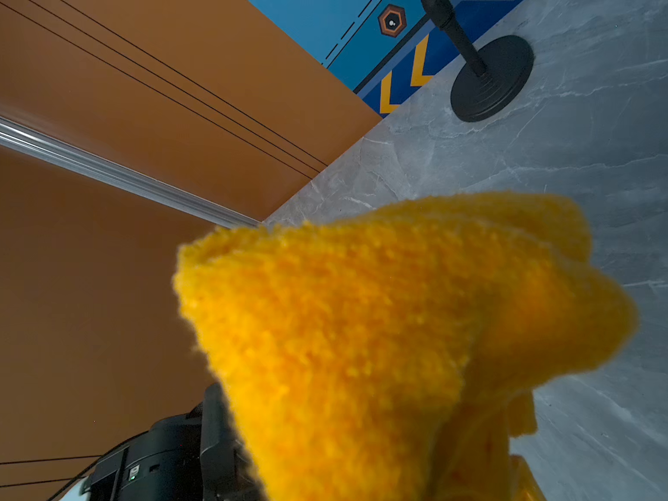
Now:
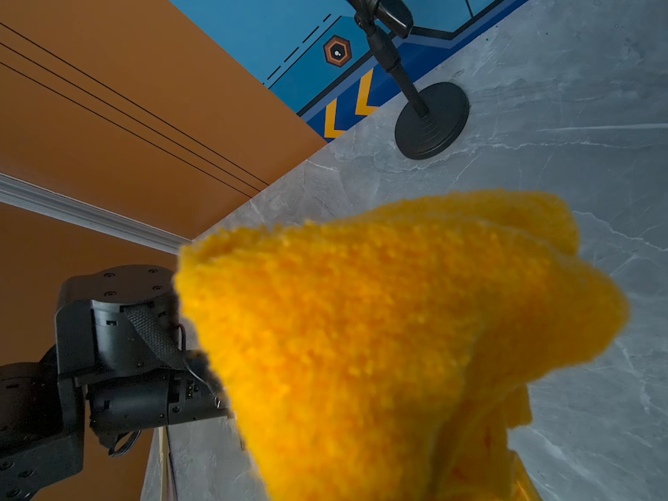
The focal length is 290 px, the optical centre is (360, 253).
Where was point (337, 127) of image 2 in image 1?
[392, 101]
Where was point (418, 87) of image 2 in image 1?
[477, 46]
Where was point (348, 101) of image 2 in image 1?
[403, 72]
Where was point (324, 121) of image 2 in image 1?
[380, 96]
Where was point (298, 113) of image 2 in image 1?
[354, 90]
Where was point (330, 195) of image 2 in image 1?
[385, 168]
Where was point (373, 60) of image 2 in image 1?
[429, 24]
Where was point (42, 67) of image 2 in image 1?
[147, 70]
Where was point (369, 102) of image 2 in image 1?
[425, 71]
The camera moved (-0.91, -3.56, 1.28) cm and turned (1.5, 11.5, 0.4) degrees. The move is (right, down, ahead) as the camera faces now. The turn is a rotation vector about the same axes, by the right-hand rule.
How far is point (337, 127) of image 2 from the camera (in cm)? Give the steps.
Same point in image 1: (392, 101)
Lens distortion: small, but non-square pixels can throw off triangulation
Estimated depth ≈ 59.1 cm
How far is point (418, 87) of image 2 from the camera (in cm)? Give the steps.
Same point in image 1: (477, 46)
Lens distortion: small, but non-square pixels can throw off triangulation
Estimated depth ≈ 48.4 cm
